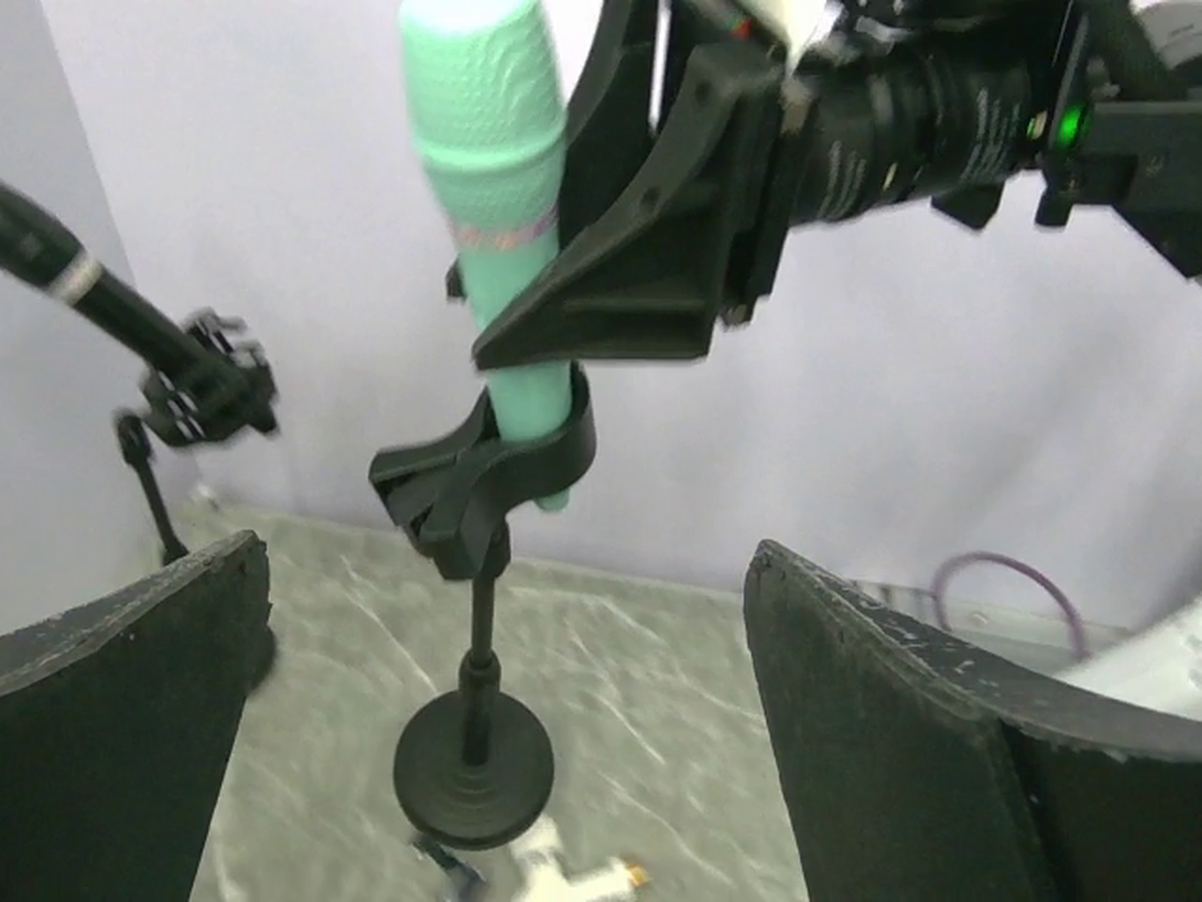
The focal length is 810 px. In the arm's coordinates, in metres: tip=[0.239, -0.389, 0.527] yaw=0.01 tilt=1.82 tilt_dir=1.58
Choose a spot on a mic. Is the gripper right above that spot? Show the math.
Mic: at (489, 117)
Spot straight below the gripper: below the picture
Offset right in the picture ~ -0.008 m
Offset up in the picture ~ 0.116 m
Picture right, in the arm's axes = (cos(yaw), sin(yaw)) = (cos(0.01), sin(0.01)) = (1.000, 0.010)
Picture up, in the arm's axes = (-sin(yaw), cos(yaw)) = (-0.010, 1.000)
Move = offset right * picture right + offset up * picture up = -0.008 * (1.000, 0.010) + 0.116 * (-0.010, 1.000) = (-0.009, 0.116) m
Goal = tip + move = (0.239, -0.389) + (-0.009, 0.116) = (0.230, -0.273) m
Length of the move = sqrt((-0.009)**2 + 0.116**2) = 0.116 m
Lined up (within 0.02 m)? 0.116 >= 0.02, so no
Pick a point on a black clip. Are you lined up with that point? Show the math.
Black clip: at (449, 483)
Spot straight below the gripper: below the picture
Offset right in the picture ~ -0.032 m
Offset up in the picture ~ 0.140 m
Picture right, in the arm's axes = (cos(yaw), sin(yaw)) = (cos(0.01), sin(0.01)) = (1.000, 0.010)
Picture up, in the arm's axes = (-sin(yaw), cos(yaw)) = (-0.010, 1.000)
Move = offset right * picture right + offset up * picture up = -0.032 * (1.000, 0.010) + 0.140 * (-0.010, 1.000) = (-0.033, 0.140) m
Goal = tip + move = (0.239, -0.389) + (-0.033, 0.140) = (0.206, -0.249) m
Length of the move = sqrt((-0.033)**2 + 0.140**2) = 0.144 m
Lined up (within 0.02 m)? 0.144 >= 0.02, so no
